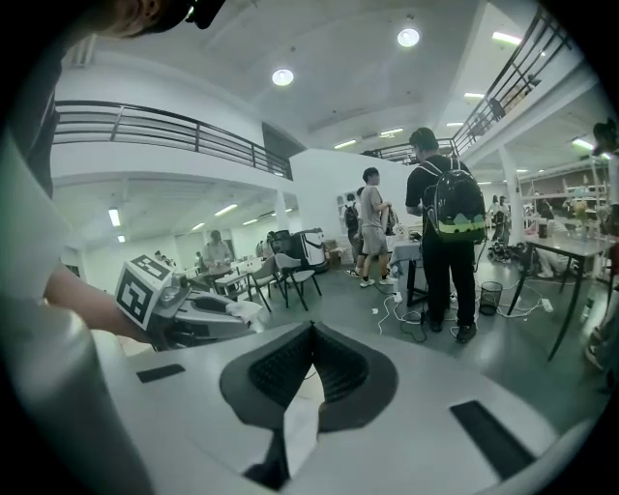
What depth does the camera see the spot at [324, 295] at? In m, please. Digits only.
2.62

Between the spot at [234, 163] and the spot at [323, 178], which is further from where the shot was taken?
spot at [323, 178]

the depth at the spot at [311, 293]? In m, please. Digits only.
2.81

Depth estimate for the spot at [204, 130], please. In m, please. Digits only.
2.49

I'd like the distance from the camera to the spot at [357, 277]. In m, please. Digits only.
3.07

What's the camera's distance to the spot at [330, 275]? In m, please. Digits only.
3.67

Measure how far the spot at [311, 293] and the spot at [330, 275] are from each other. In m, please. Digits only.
1.01

